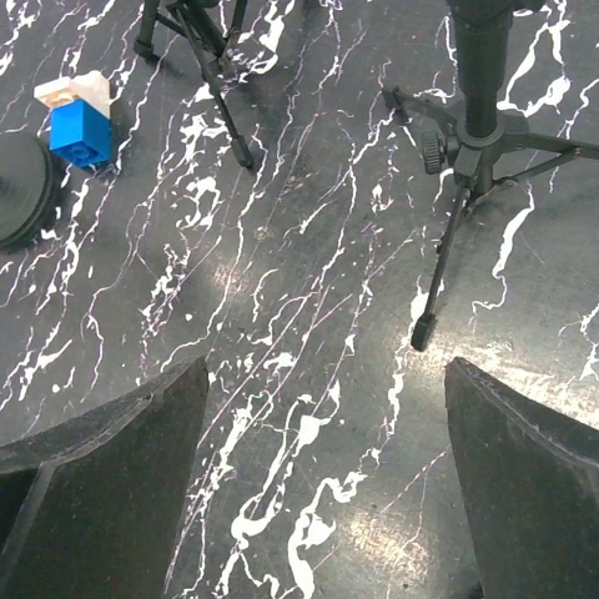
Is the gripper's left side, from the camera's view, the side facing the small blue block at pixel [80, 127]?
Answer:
Yes.
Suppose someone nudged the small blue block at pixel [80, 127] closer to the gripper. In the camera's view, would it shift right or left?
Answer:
Right.
